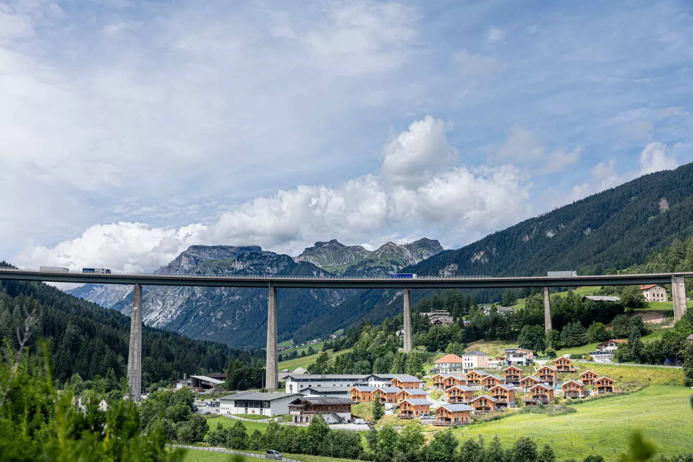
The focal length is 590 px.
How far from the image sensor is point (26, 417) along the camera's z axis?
2086cm

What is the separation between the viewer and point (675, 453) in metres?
56.9

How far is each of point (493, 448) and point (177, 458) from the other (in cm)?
4917

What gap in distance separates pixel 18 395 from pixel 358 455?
50848mm

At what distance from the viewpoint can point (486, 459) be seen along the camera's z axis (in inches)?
2367

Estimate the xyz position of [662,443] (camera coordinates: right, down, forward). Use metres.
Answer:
(32.28, 21.66, 60.25)

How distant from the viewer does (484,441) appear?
6788 centimetres

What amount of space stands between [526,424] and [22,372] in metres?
64.3

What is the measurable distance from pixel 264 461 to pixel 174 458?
1902 inches

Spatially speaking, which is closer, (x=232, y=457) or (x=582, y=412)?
(x=232, y=457)

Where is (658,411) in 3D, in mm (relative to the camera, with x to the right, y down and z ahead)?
(38337, 22176, 72438)

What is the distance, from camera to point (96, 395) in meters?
23.9

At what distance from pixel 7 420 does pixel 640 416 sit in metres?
71.3

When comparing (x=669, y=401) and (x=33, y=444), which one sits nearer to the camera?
(x=33, y=444)

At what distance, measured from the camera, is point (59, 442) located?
15.6 m

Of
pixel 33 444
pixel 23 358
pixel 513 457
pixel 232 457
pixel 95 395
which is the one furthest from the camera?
pixel 513 457

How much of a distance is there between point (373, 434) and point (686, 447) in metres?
33.7

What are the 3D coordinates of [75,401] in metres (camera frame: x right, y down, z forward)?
(-13.64, 8.58, 29.67)

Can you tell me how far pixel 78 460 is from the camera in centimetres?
1666

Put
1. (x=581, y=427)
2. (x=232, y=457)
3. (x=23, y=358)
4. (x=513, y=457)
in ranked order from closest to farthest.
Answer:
(x=232, y=457), (x=23, y=358), (x=513, y=457), (x=581, y=427)

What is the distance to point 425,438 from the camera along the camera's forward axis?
234 feet

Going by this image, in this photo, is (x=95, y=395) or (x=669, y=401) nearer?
(x=95, y=395)

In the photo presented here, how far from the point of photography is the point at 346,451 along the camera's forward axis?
69125mm
